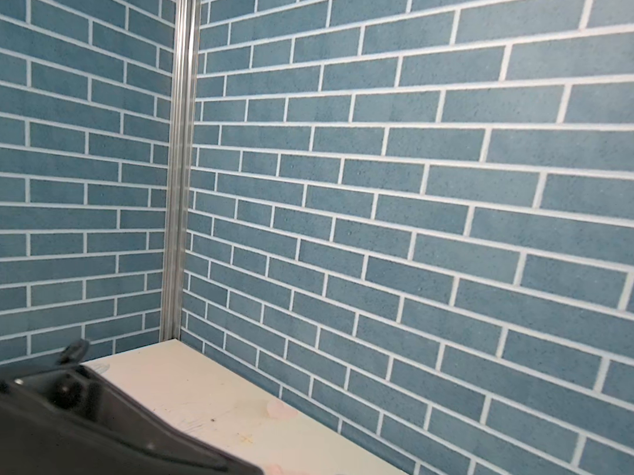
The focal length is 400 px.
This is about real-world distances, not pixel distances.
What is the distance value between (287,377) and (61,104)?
0.568m

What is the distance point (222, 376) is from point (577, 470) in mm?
509

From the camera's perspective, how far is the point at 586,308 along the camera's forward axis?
1.437ft

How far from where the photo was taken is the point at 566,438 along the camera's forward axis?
1.463 ft

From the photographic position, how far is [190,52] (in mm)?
785

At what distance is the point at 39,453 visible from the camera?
0.266 feet

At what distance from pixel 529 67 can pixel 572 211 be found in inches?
5.95

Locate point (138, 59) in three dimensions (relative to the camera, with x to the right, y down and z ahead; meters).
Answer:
(-0.330, -0.303, 0.722)

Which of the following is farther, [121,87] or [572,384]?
[121,87]

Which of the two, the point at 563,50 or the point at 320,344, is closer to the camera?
the point at 563,50

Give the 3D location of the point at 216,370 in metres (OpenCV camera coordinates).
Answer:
(-0.185, 0.230, 0.691)

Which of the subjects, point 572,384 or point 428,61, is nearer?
point 572,384

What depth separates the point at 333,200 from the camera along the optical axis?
2.011ft

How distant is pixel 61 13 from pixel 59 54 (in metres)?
0.056

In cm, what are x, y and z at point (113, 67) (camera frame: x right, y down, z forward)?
(-36.0, -27.6, 68.5)

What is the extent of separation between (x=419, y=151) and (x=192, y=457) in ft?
1.579

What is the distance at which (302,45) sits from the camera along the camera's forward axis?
64.5 centimetres

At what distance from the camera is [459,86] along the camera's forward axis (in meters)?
0.510

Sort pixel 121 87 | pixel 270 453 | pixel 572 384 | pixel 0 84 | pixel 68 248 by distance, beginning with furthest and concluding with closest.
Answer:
pixel 121 87 > pixel 68 248 > pixel 0 84 > pixel 270 453 > pixel 572 384

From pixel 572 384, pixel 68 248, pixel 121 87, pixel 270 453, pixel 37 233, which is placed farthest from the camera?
pixel 121 87

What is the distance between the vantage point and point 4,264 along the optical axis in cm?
57.5

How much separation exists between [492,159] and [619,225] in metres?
0.134

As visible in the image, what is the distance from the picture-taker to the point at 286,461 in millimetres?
496
